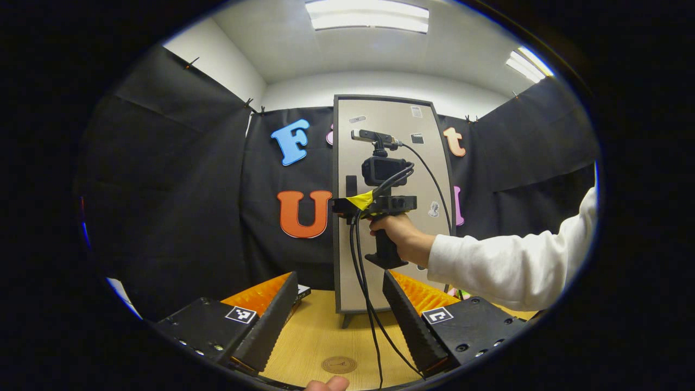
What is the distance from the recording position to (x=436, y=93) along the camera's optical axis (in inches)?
55.11

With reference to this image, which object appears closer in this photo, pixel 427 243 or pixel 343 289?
pixel 427 243

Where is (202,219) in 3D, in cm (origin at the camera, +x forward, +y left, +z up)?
(64.9, 72.0, -13.5)

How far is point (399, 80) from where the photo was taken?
1459 millimetres

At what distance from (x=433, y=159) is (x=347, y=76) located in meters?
1.776

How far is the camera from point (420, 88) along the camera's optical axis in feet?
4.670

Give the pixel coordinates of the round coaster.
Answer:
(339, 365)

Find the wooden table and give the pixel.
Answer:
[315,337]

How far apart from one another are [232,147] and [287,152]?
1.184 feet

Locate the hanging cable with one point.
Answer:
(362,283)

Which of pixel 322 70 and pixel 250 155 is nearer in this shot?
pixel 250 155

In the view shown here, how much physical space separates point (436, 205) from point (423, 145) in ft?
0.715

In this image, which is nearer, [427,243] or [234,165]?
[427,243]

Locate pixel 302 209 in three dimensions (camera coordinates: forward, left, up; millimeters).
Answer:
(907, 234, -81)

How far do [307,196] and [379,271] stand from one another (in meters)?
0.616

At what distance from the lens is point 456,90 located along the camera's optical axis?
4.538 ft

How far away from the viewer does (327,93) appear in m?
1.525

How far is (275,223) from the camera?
2.935ft

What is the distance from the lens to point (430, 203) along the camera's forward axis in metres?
0.473

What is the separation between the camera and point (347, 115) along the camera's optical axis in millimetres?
512
